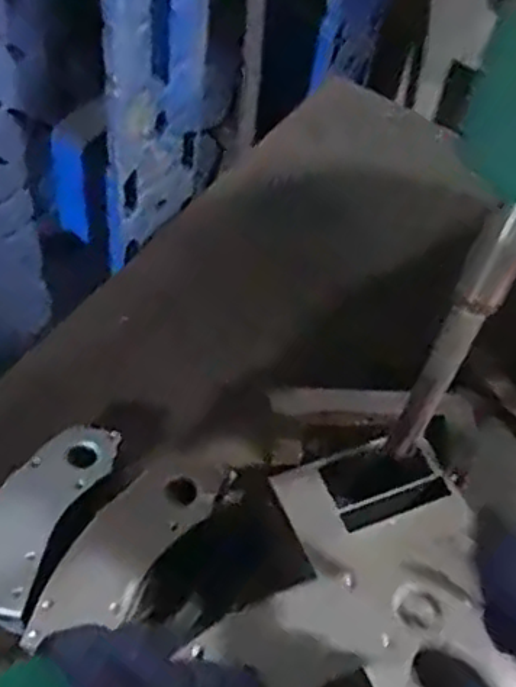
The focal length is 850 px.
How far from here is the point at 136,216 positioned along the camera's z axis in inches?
41.80

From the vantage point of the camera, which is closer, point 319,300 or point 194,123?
point 319,300

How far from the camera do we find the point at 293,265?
85.0cm

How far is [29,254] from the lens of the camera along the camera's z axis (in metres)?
1.129

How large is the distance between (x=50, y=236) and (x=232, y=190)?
1.217 ft

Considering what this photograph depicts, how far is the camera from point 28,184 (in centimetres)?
106.2

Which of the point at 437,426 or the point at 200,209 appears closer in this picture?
the point at 437,426

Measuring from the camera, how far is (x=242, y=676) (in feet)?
1.402

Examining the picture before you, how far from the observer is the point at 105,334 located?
796 mm

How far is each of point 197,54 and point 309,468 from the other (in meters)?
0.582

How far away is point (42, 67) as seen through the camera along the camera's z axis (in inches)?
37.91

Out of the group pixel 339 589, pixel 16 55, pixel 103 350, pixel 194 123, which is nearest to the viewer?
pixel 339 589

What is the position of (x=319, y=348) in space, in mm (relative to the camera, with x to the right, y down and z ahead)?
(60, 6, 833)

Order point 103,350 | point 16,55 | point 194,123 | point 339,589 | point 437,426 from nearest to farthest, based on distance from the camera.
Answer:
point 339,589, point 437,426, point 103,350, point 16,55, point 194,123

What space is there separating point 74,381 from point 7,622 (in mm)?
252

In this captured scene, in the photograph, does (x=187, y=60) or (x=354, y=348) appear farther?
(x=187, y=60)

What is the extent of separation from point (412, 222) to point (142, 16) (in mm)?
333

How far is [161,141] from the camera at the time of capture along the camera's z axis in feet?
3.327

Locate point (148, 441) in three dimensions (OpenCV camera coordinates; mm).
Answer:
(-90, 81, 692)

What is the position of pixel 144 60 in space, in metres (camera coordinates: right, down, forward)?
(-0.118, -0.290, 0.901)

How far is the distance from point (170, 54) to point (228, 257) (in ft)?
0.808

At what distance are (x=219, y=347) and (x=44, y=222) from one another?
409 millimetres

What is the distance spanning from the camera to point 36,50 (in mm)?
943
